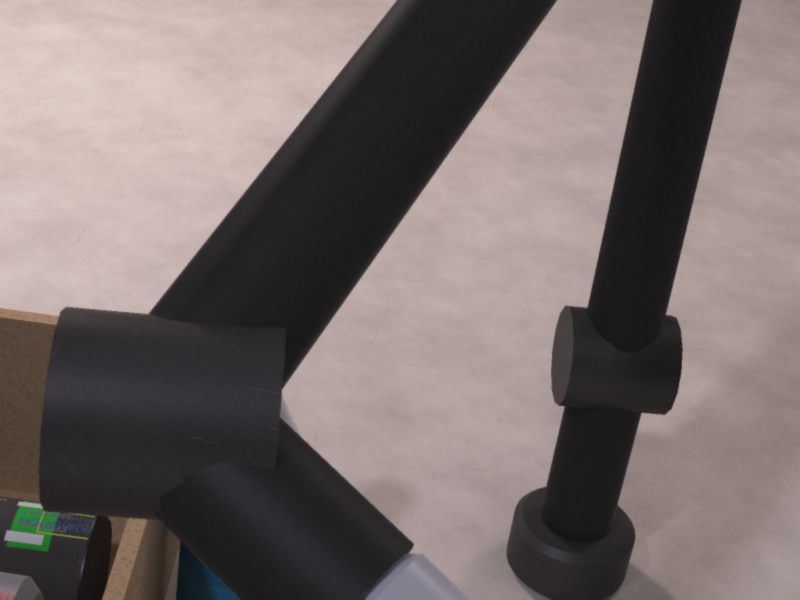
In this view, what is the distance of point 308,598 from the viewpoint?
0.38 metres

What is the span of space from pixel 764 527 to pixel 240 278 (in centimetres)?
62.2

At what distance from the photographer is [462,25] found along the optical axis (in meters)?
0.46

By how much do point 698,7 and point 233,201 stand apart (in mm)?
576

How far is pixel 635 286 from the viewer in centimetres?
77.5

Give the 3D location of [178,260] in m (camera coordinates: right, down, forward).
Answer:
(-0.162, -0.029, 1.126)

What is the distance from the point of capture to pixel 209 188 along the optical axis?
1.23 meters

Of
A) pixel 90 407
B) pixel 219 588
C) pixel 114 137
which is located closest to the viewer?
pixel 90 407

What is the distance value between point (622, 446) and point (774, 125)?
741 millimetres

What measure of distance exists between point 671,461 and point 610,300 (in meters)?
0.24

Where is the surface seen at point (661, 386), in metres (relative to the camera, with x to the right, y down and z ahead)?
(0.135, 0.045, 0.797)

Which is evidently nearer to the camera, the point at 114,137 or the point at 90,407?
the point at 90,407

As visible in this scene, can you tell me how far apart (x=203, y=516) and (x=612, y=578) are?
1.702 feet

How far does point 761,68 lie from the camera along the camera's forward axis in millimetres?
1607

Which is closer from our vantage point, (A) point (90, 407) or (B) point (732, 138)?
(A) point (90, 407)

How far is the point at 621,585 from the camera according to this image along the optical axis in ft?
2.90

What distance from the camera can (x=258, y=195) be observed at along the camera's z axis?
0.43 metres

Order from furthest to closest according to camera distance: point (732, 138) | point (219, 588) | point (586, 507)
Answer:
point (732, 138) → point (586, 507) → point (219, 588)

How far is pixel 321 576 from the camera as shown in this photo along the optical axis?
37.5 centimetres

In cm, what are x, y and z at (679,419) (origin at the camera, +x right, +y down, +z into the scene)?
(18.8, 8.0, 103.7)

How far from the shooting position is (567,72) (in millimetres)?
1529

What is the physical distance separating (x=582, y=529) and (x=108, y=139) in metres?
0.60
